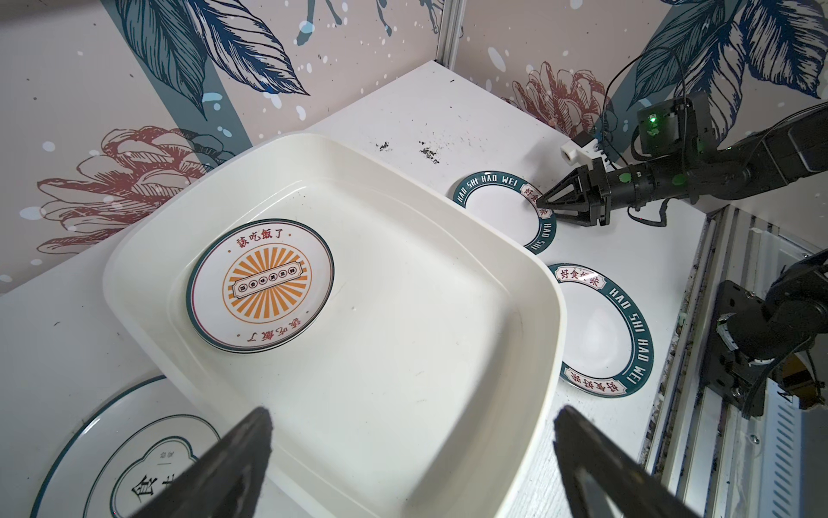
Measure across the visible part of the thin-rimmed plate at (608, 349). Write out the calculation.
Real size ≈ 16.9 cm
Edges: (597, 272), (610, 396)
Apparent size = sqrt((610 - 597)^2 + (396 - 272)^2) = 125 px
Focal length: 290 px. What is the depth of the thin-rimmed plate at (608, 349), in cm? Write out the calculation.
Depth = focal length * real size / apparent size = 290 * 16.9 / 125 = 39.2 cm
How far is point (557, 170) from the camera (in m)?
0.595
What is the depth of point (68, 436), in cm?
29.9
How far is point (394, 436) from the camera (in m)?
0.327
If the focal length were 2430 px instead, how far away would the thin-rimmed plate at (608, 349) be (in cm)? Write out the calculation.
Depth = focal length * real size / apparent size = 2430 * 16.9 / 125 = 328.5 cm
